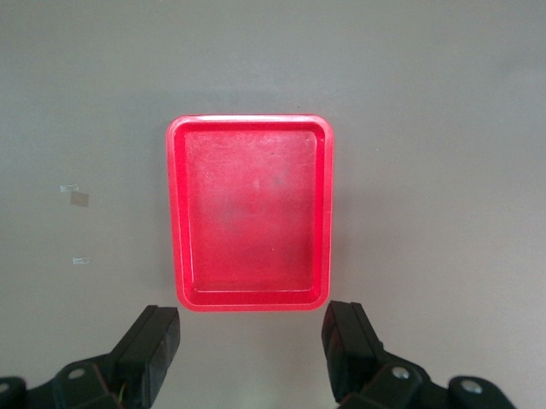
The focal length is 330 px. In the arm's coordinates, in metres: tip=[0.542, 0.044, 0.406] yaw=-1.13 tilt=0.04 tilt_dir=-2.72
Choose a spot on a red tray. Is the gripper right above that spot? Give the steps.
Red tray: at (251, 214)
Where the gripper would land: (266, 202)
Error right in the picture: about -0.027 m
Error up in the picture: about -0.020 m
Picture right, in the arm's axes = (cos(yaw), sin(yaw)) = (cos(-1.13), sin(-1.13)) = (0.427, -0.904)
Picture up, in the arm's axes = (-sin(yaw), cos(yaw)) = (0.904, 0.427)
Move = error right * picture right + error up * picture up = -0.027 * (0.427, -0.904) + (-0.020) * (0.904, 0.427) = (-0.030, 0.016) m
Goal = tip + move = (0.542, 0.044) + (-0.030, 0.016) = (0.512, 0.060) m
Distance to move = sqrt((-0.030)^2 + 0.016^2) = 0.034 m
Lined up (within 0.02 m)? 0.034 >= 0.02, so no
